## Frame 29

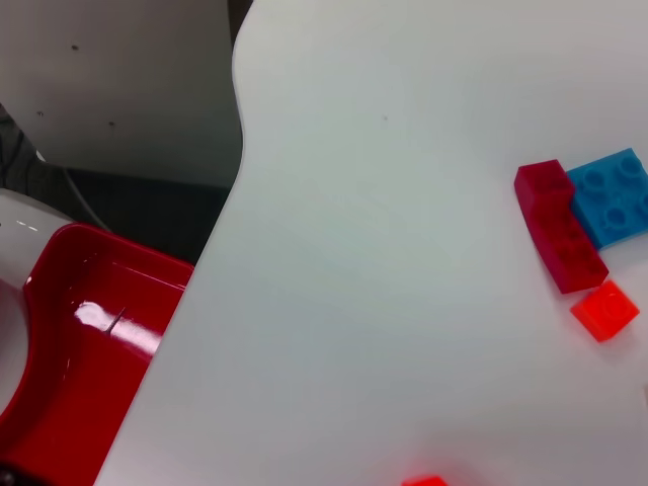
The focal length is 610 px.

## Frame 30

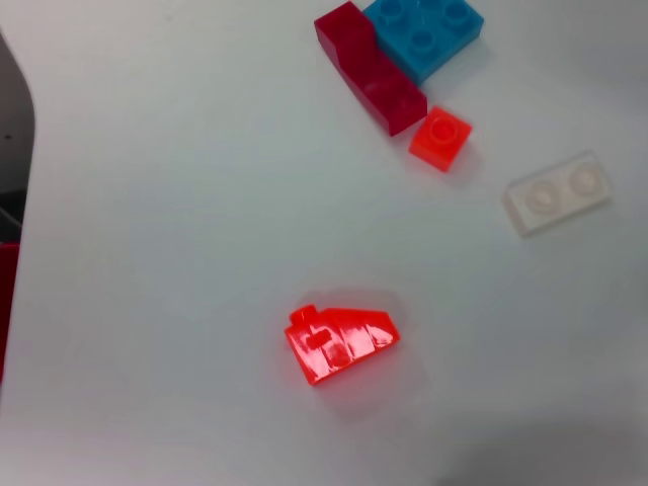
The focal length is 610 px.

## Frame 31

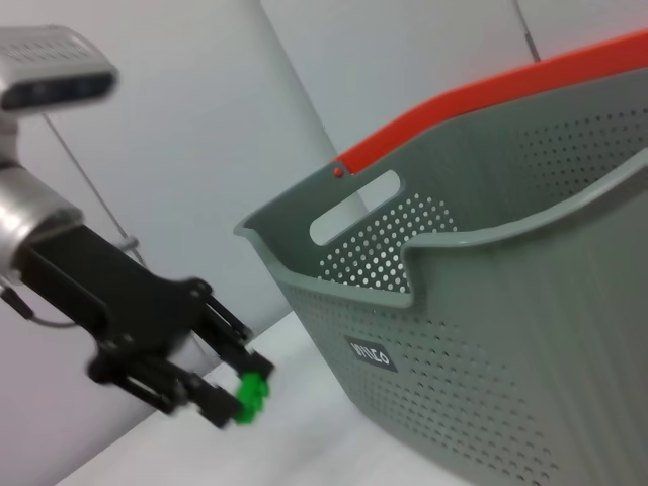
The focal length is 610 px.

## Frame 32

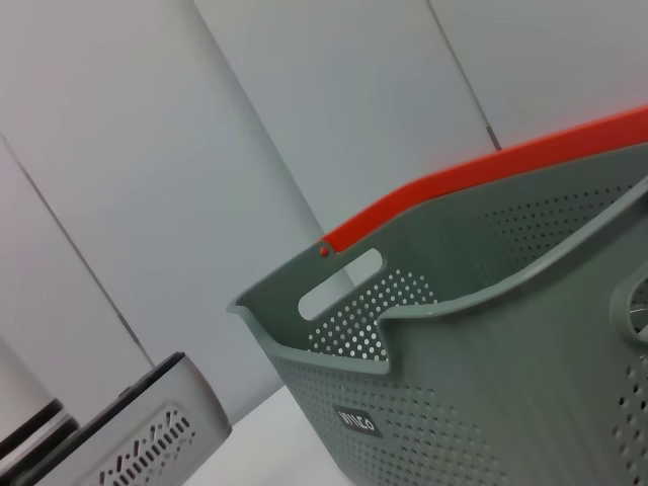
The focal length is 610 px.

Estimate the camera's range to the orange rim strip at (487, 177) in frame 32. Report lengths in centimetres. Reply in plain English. Estimated at 57.5 centimeters.
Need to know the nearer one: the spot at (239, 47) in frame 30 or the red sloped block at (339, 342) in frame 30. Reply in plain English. The red sloped block at (339, 342) in frame 30 is closer to the camera.
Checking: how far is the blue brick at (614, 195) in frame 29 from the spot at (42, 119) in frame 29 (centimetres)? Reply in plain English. Around 79.9 centimeters.
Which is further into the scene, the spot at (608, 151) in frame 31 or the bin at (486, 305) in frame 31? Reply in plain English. The spot at (608, 151) in frame 31 is the more distant one.
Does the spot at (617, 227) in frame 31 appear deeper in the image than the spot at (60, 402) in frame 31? No
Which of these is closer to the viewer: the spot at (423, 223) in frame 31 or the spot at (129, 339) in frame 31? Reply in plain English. The spot at (129, 339) in frame 31, by the look of it.
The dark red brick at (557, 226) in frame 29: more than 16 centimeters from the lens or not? Yes
